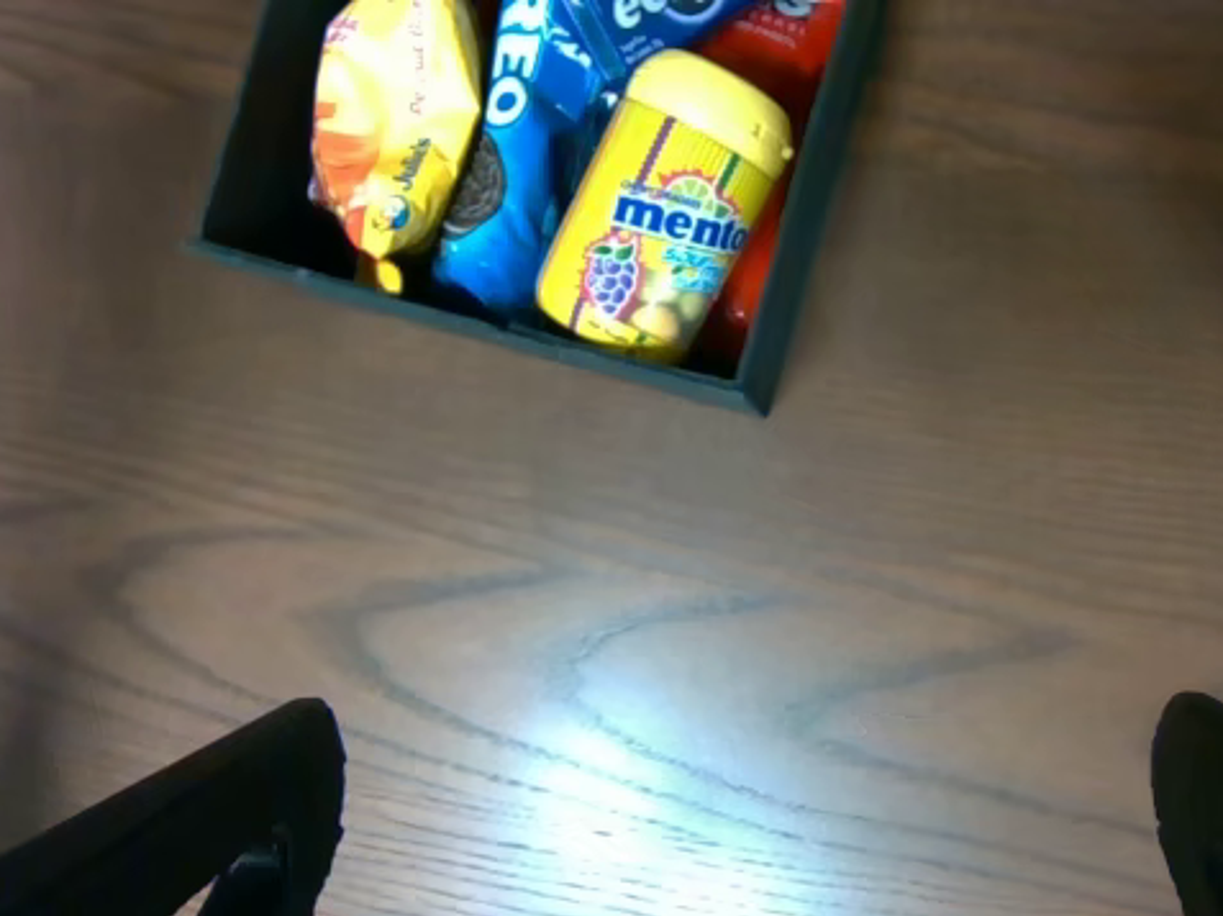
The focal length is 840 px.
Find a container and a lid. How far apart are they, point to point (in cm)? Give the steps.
Container: pixel (267, 232), depth ≈ 30.1 cm
Lid: pixel (688, 88), depth ≈ 24.9 cm
Offset across the image ≈ 15.9 cm
Depth offset = 30.1 - 24.9 = 5.2 cm
Total distance = sqrt(offset across the image^2 + depth offset^2) = sqrt(15.9^2 + 5.2^2) = 16.7 cm
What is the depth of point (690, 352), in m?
0.29
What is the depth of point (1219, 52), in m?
0.32
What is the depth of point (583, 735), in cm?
33.0
